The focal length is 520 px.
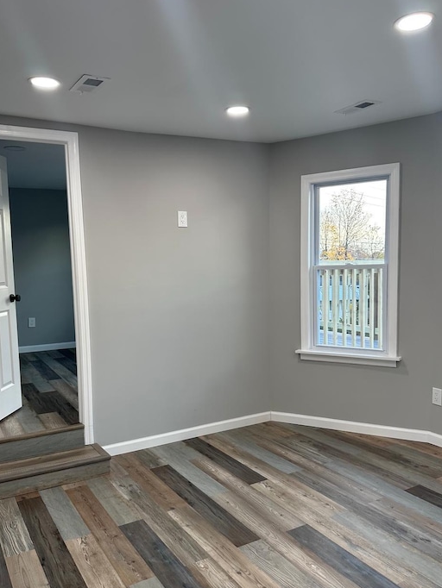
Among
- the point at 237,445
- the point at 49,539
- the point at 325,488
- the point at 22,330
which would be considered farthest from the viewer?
the point at 22,330

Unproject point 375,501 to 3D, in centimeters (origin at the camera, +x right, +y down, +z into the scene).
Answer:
(88, 119, 291)

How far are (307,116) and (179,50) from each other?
138cm

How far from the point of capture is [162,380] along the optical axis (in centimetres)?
393

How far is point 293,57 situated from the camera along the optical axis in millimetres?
2435

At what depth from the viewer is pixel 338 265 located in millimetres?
4068

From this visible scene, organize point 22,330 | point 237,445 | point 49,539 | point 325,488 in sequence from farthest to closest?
point 22,330 → point 237,445 → point 325,488 → point 49,539

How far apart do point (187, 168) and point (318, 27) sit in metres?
1.95

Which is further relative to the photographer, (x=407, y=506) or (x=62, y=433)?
(x=62, y=433)

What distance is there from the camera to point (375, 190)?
3.90m

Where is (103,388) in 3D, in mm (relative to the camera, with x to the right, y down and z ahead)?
(-841, 677, 3695)

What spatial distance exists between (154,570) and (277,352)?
233 cm

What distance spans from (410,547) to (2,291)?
10.3ft

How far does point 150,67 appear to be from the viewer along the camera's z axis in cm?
252

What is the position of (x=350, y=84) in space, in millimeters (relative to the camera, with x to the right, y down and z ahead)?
(697, -1126, 2844)

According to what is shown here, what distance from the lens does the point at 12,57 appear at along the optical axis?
2372 mm

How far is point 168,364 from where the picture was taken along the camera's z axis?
13.0 ft

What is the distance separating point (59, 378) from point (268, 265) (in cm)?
251

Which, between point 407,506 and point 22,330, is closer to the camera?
point 407,506

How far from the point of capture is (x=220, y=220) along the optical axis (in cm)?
413

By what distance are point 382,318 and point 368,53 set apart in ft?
6.69

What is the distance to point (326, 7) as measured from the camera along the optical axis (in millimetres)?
1968
